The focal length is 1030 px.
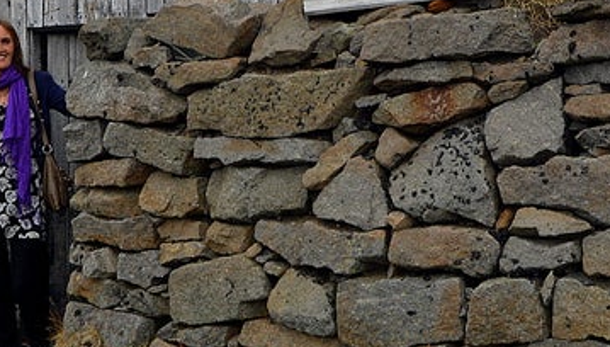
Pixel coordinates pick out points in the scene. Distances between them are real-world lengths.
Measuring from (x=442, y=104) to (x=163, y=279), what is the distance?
2278mm

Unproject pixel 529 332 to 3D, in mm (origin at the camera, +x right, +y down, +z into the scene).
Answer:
(1141, 802, 5277)

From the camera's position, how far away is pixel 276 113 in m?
6.33

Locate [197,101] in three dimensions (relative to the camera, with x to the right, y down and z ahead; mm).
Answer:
(-687, -470, 6689)

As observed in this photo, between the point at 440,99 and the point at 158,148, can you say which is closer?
the point at 440,99

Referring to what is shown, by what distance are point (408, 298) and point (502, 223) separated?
654 mm

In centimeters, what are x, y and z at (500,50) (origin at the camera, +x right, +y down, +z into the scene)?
(106, -67, 552)

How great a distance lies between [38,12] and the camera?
8.47 meters

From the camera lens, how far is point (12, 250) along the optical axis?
732 cm

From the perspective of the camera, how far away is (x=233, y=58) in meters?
6.62

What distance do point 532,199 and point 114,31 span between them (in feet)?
10.8

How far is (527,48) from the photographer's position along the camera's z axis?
5513mm

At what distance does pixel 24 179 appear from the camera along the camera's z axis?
286 inches

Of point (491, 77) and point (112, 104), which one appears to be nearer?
point (491, 77)

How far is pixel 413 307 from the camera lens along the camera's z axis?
18.4 feet

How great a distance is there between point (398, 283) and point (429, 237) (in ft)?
1.00

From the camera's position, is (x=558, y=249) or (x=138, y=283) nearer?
(x=558, y=249)

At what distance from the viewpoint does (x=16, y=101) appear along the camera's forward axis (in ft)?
23.7

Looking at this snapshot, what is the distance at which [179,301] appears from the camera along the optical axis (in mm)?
6630

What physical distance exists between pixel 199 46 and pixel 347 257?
181 centimetres

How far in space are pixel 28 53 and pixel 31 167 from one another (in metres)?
1.67
